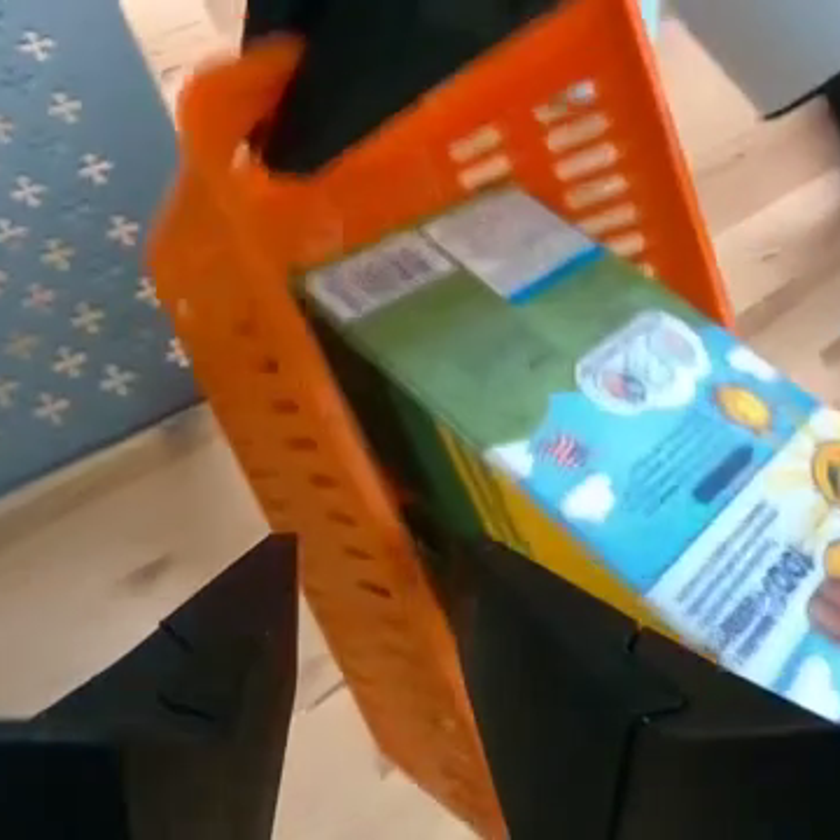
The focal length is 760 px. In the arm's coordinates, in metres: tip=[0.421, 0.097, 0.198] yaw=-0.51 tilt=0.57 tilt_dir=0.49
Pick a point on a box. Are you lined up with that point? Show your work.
Box: at (754, 516)
Going straight down, the gripper lands at: (355, 556)
Gap right in the picture ≈ 0.063 m
Gap up in the picture ≈ 0.006 m
Picture right, in the arm's axes = (cos(yaw), sin(yaw)) = (cos(-0.51), sin(-0.51)) = (0.873, -0.488)
Picture up, in the arm's axes = (-sin(yaw), cos(yaw)) = (0.488, 0.873)
Move = gap right · picture right + gap up · picture up = 0.063 · (0.873, -0.488) + 0.006 · (0.488, 0.873) = (0.058, -0.026) m
Goal = tip + move = (0.421, 0.097) + (0.058, -0.026) = (0.479, 0.071) m
Length of the move = √(0.058² + (-0.026)²) = 0.064 m
Lined up (within 0.02 m)? 0.064 ≥ 0.02, so no
